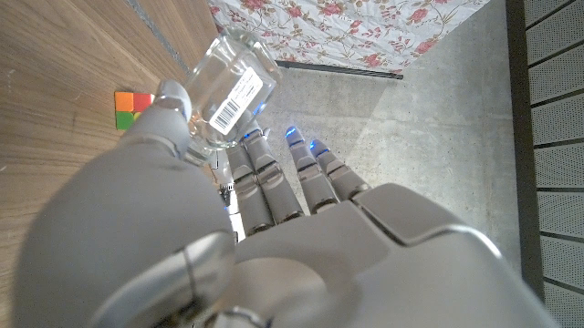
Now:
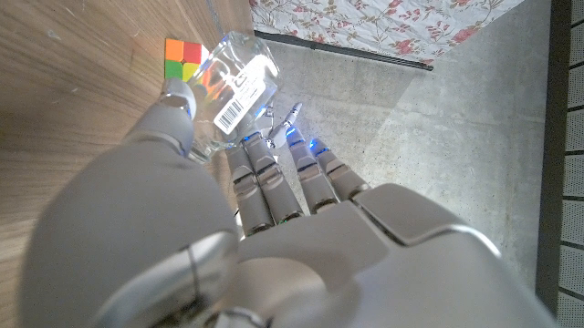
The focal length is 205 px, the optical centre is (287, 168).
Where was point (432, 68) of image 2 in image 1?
[402, 77]
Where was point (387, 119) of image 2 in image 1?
[364, 129]
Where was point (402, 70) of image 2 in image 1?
[375, 81]
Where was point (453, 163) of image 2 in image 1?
[432, 165]
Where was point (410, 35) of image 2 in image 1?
[375, 50]
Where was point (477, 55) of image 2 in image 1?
[443, 61]
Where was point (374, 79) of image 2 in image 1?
[349, 92]
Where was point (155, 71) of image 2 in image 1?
[104, 125]
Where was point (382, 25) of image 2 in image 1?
[348, 42]
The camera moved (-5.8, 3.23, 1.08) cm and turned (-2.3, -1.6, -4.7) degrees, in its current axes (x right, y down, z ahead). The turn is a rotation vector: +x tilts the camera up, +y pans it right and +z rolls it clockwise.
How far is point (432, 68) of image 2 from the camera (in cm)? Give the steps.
Same point in image 1: (402, 77)
Lens distortion: small, but non-square pixels can throw off triangulation
Depth ≈ 103.7 cm
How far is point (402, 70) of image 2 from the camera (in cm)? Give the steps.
Same point in image 1: (375, 81)
Lens distortion: small, but non-square pixels can throw off triangulation
Depth ≈ 104.3 cm
